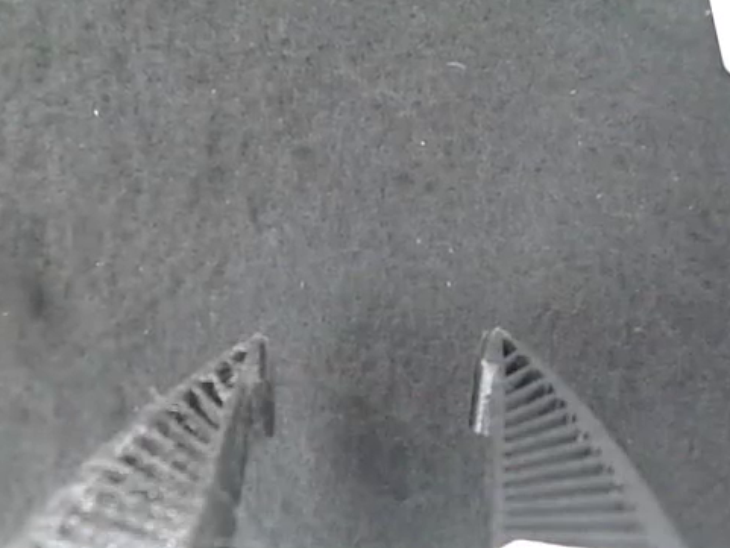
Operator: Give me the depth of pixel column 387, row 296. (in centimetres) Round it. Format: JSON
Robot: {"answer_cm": 15}
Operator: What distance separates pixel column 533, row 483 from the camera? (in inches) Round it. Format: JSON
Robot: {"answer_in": 4}
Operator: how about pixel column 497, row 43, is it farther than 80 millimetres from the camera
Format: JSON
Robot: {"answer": true}
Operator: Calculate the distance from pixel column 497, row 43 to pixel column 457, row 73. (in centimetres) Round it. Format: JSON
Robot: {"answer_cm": 1}
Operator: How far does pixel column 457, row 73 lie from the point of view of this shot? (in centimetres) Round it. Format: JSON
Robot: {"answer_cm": 15}
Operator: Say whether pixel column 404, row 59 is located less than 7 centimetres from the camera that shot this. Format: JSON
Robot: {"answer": false}
